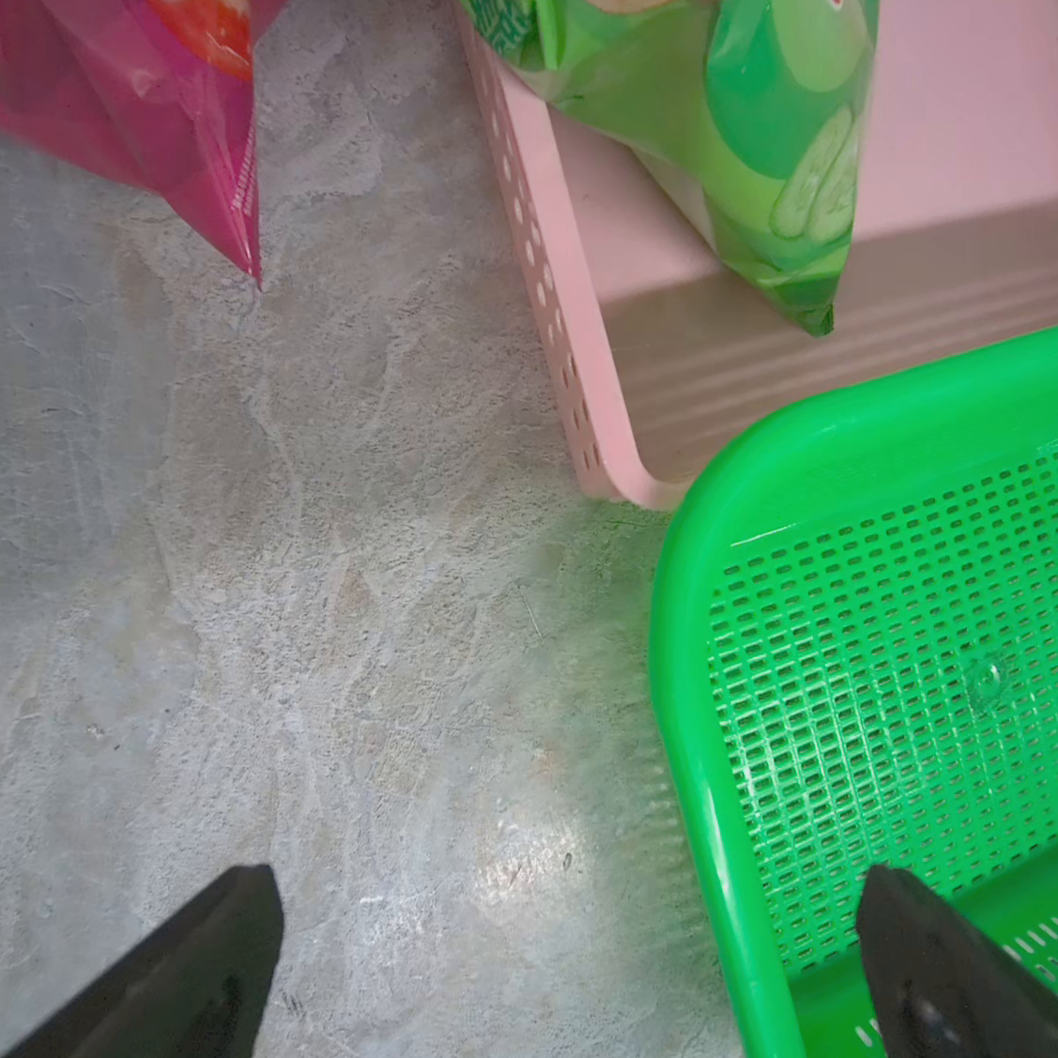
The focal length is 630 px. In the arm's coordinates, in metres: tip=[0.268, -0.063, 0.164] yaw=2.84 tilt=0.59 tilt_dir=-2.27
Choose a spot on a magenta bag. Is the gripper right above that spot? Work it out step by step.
Magenta bag: pixel (85, 45)
Going straight down, the gripper lands at: (477, 694)
Error right in the picture ≈ -0.097 m
Error up in the picture ≈ 0.154 m
Picture right, in the arm's axes = (cos(yaw), sin(yaw)) = (cos(2.84), sin(2.84)) = (-0.955, 0.297)
Picture up, in the arm's axes = (-sin(yaw), cos(yaw)) = (-0.297, -0.955)
Move = error right × picture right + error up × picture up = -0.097 × (-0.955, 0.297) + 0.154 × (-0.297, -0.955) = (0.047, -0.176) m
New position = tip + move = (0.268, -0.063) + (0.047, -0.176) = (0.315, -0.239) m
Distance to move = √(0.047² + (-0.176)²) = 0.182 m
Lined up (within 0.02 m)? 0.182 ≥ 0.02, so no
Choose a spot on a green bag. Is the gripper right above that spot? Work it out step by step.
Green bag: pixel (705, 49)
Going straight down, the gripper lands at: (477, 694)
Error right in the picture ≈ 0.036 m
Error up in the picture ≈ 0.150 m
Picture right, in the arm's axes = (cos(yaw), sin(yaw)) = (cos(2.84), sin(2.84)) = (-0.955, 0.297)
Picture up, in the arm's axes = (-sin(yaw), cos(yaw)) = (-0.297, -0.955)
Move = error right × picture right + error up × picture up = 0.036 × (-0.955, 0.297) + 0.150 × (-0.297, -0.955) = (-0.079, -0.133) m
New position = tip + move = (0.268, -0.063) + (-0.079, -0.133) = (0.189, -0.196) m
Distance to move = √((-0.079)² + (-0.133)²) = 0.155 m
Lined up (within 0.02 m)? 0.155 ≥ 0.02, so no
